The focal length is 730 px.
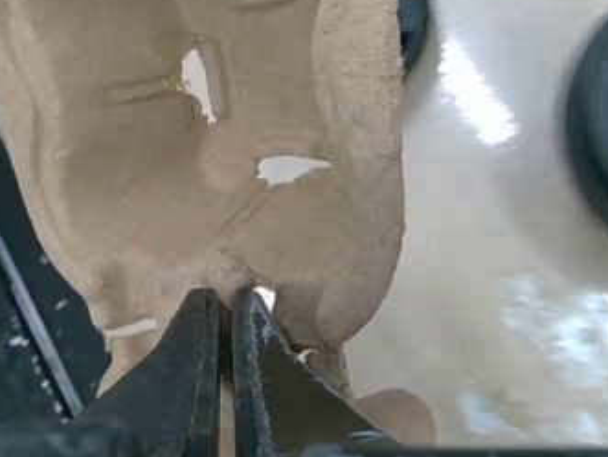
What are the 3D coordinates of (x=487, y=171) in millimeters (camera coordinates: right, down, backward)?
(82, -26, -333)

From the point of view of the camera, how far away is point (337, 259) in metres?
0.145

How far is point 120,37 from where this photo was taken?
0.168 m

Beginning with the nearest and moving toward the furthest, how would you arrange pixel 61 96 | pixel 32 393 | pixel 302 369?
pixel 302 369, pixel 61 96, pixel 32 393

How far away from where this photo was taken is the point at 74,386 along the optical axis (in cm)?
37.8

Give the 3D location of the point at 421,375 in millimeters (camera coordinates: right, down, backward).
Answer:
(52, 66, -331)

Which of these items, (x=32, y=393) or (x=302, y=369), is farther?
(x=32, y=393)

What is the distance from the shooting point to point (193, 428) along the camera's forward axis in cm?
7.8

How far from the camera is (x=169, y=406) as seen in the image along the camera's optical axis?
0.084 metres

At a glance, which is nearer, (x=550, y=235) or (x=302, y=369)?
(x=302, y=369)

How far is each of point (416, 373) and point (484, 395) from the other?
3.0cm

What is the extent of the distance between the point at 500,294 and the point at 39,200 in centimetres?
22.1

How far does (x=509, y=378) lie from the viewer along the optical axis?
32.1cm

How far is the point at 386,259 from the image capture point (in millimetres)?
135

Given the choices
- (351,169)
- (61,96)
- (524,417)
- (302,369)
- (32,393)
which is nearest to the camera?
(302,369)

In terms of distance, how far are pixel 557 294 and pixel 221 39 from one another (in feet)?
0.680

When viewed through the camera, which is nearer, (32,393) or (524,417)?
(524,417)

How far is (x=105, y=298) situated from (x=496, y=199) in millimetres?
216

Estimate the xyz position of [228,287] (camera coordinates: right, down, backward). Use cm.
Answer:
(-1.5, 1.2, -14.5)

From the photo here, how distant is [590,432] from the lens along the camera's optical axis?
12.21 inches

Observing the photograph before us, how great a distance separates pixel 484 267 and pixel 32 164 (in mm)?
221

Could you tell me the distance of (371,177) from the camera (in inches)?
5.01

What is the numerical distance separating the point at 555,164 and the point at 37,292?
274 millimetres
